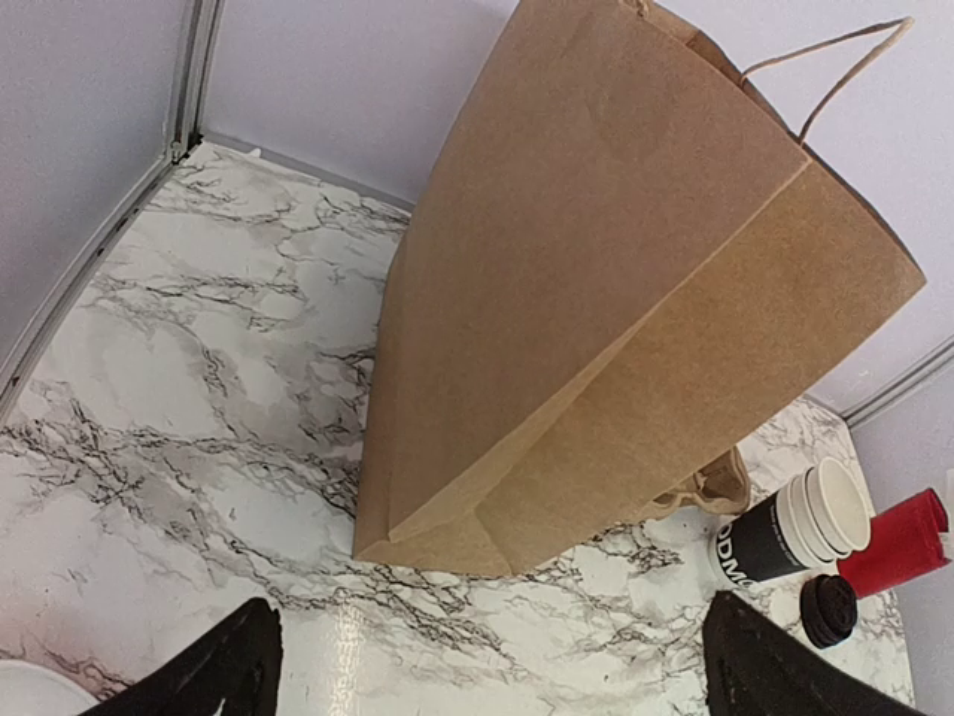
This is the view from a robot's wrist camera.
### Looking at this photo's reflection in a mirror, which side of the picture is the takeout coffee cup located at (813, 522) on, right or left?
Left.

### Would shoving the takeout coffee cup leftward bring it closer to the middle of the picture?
Yes.

